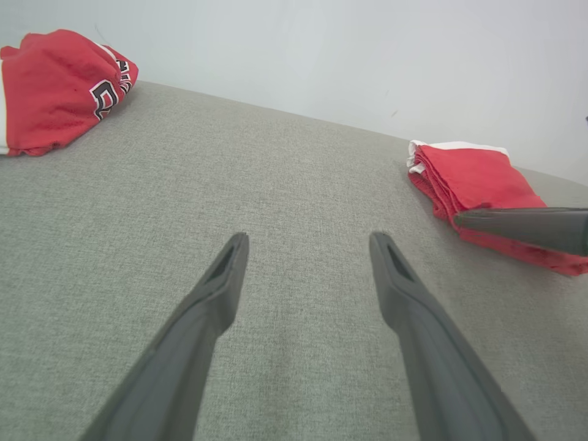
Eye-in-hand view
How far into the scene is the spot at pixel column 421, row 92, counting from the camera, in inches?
24.2 inches.
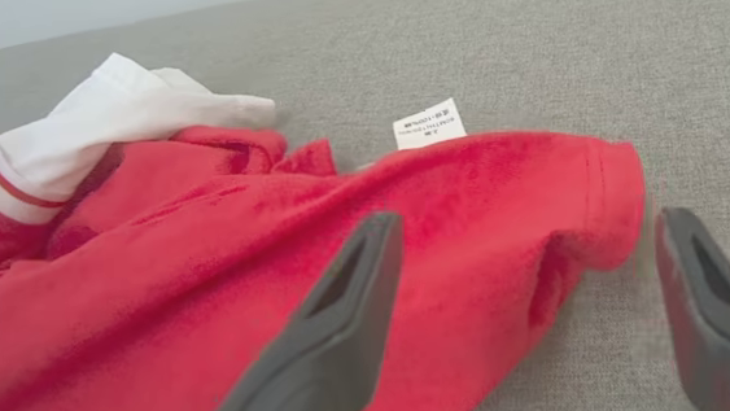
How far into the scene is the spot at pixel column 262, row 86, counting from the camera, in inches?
15.0 inches.
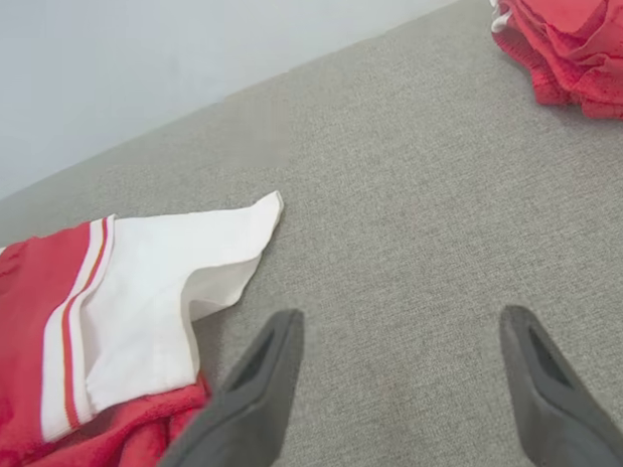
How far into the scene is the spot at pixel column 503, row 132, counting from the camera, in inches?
10.1 inches.
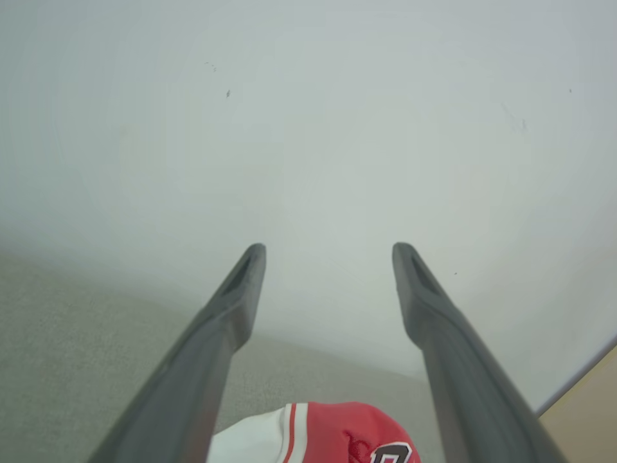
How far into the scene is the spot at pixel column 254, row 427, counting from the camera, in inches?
8.7 inches.
